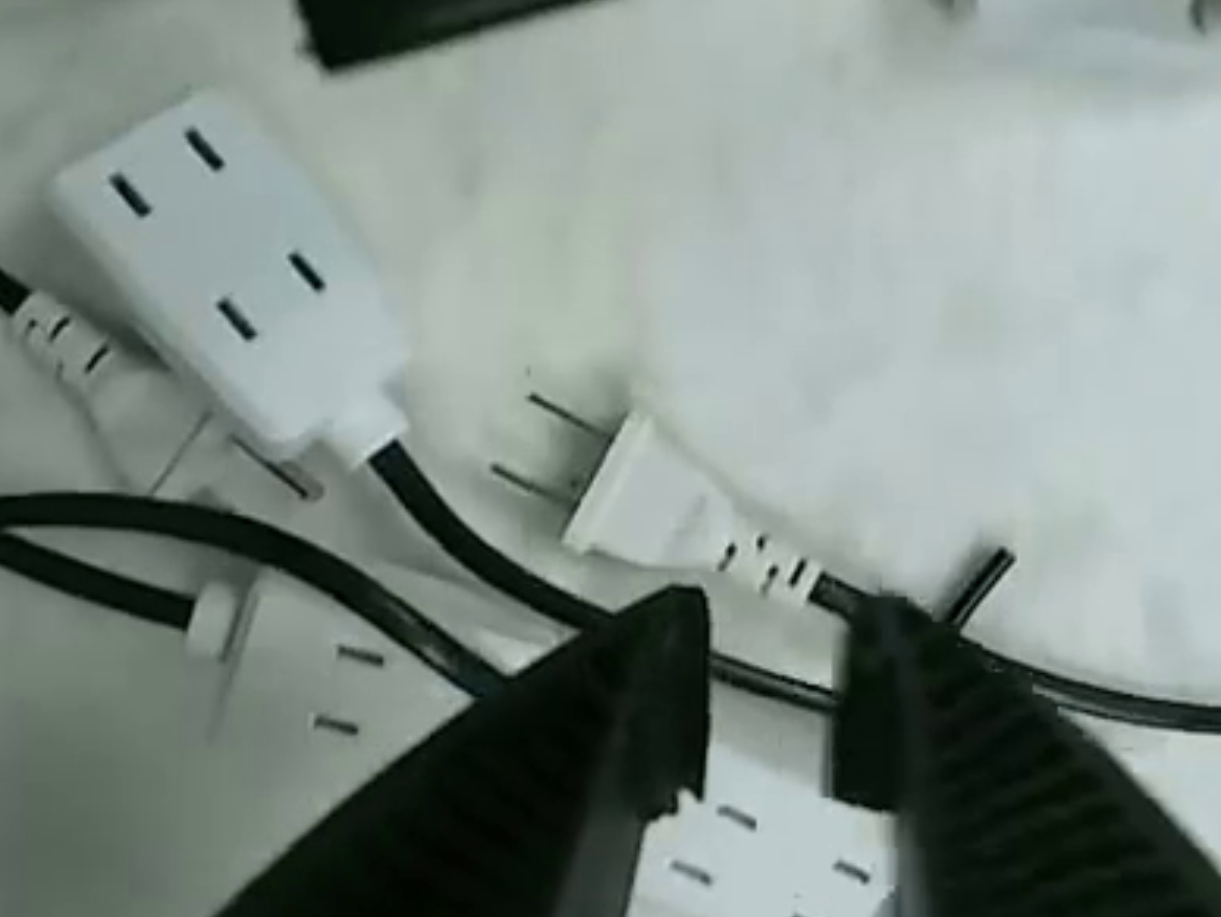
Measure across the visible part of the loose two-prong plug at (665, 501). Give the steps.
Physical span ≈ 2.0 cm
Opposite edges: (616, 559), (698, 464)
Span in pixels = √((698 - 616)² + (559 - 464)²) = 125 px
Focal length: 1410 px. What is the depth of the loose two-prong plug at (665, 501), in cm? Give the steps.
Depth = focal length × physical span / span in pixels = 1410 × 2.0 / 125 = 22.6 cm
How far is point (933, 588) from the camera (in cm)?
23.6
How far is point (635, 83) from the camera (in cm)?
21.8
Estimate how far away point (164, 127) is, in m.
0.199
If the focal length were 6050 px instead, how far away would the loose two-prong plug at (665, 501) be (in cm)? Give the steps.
Depth = focal length × physical span / span in pixels = 6050 × 2.0 / 125 = 96.8 cm
